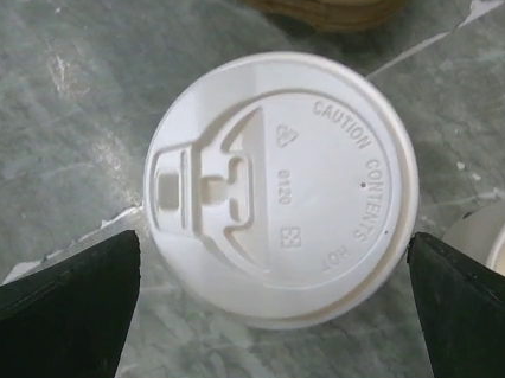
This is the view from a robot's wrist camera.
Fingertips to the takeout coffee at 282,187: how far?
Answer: 0.7 in in a straight line.
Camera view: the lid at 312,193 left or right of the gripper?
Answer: Right for the lid at 312,193.
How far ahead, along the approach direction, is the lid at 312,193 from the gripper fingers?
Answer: Roughly 0.4 in ahead of the tips.
